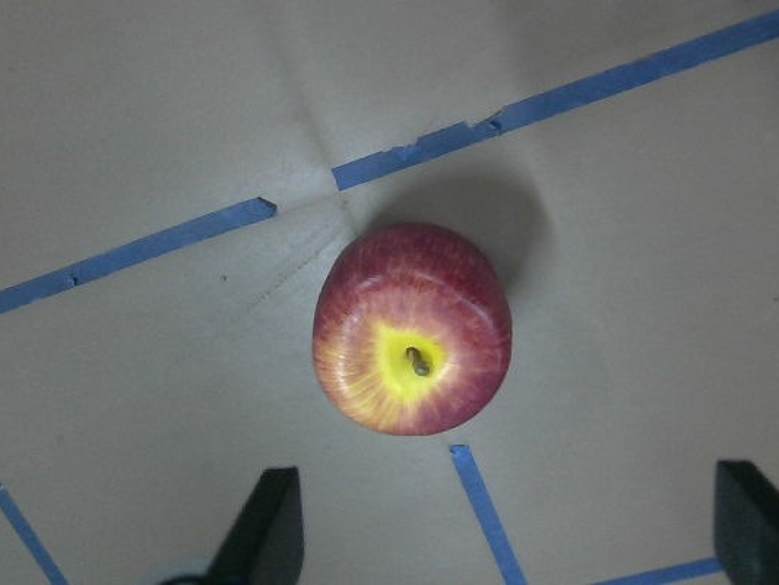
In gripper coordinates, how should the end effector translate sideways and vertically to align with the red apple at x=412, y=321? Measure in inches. Left by 1.0 inches, up by 0.8 inches.
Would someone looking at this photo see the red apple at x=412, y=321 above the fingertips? Yes.
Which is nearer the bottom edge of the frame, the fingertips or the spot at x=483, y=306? The fingertips.
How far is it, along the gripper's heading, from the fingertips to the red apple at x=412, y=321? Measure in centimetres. 7.3 centimetres.
